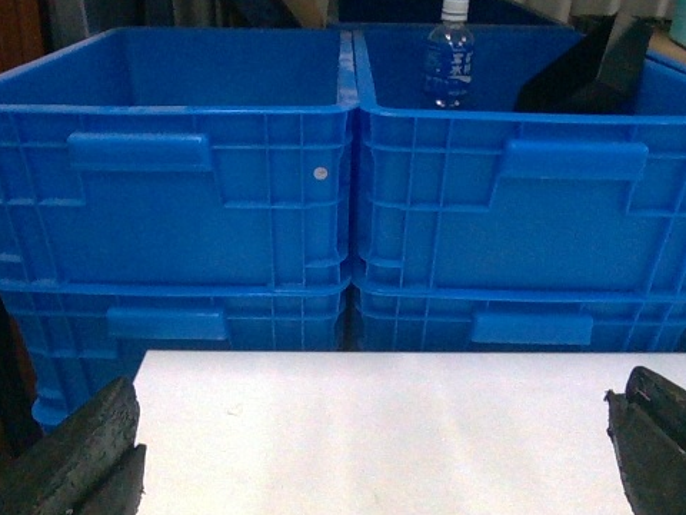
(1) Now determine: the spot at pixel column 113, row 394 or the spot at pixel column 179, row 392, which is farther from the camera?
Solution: the spot at pixel column 179, row 392
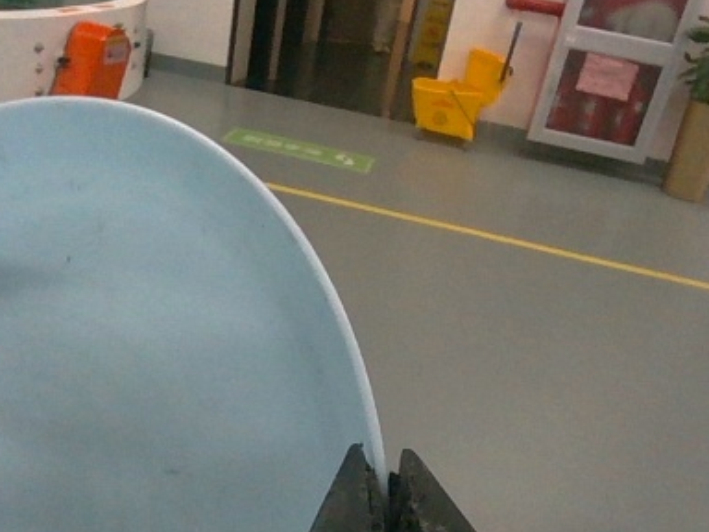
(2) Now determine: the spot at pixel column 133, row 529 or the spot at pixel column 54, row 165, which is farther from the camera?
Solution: the spot at pixel column 54, row 165
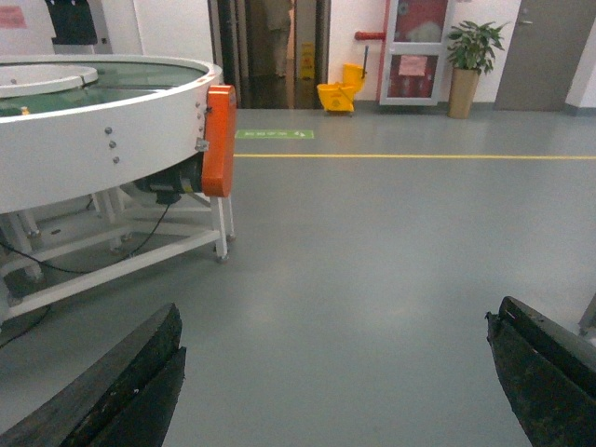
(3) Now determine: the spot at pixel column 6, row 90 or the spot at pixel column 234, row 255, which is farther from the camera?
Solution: the spot at pixel column 234, row 255
